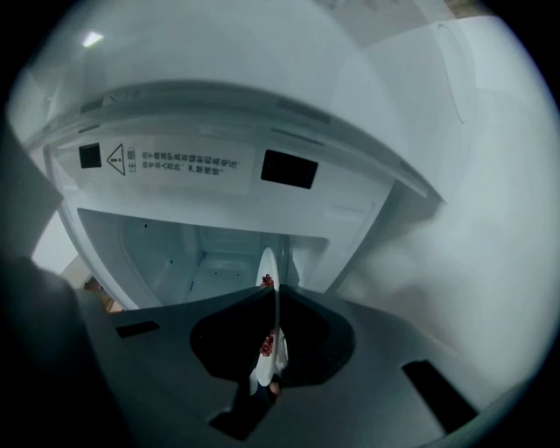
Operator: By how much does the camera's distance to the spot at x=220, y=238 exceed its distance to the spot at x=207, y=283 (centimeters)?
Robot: 6.2 cm
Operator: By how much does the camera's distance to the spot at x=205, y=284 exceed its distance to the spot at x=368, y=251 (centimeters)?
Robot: 21.3 cm
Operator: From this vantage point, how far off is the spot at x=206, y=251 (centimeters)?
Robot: 37.6 cm
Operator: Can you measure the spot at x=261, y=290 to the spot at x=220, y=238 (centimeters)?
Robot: 31.8 cm
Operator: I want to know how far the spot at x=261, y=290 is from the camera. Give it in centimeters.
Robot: 9.3 cm
